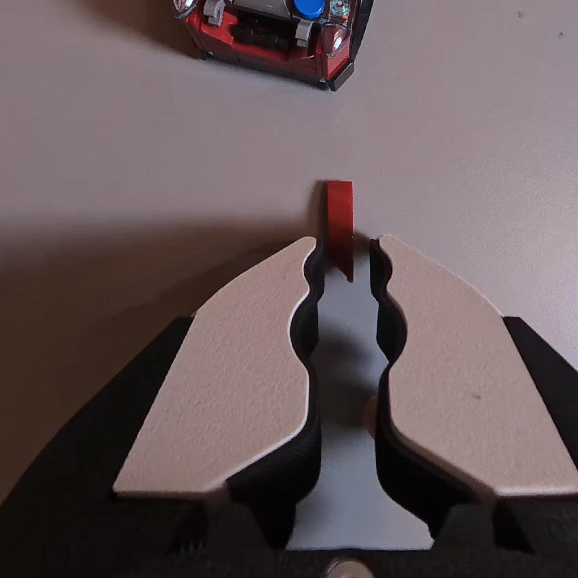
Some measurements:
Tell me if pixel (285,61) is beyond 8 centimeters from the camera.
yep
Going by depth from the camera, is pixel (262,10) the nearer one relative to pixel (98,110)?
yep
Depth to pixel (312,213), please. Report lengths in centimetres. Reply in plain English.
Maybe 14.6 centimeters.
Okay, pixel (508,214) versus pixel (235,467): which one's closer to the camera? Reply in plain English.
Pixel (235,467), I think.
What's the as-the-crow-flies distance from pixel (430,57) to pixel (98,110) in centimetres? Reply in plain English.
Roughly 10.7 centimeters.
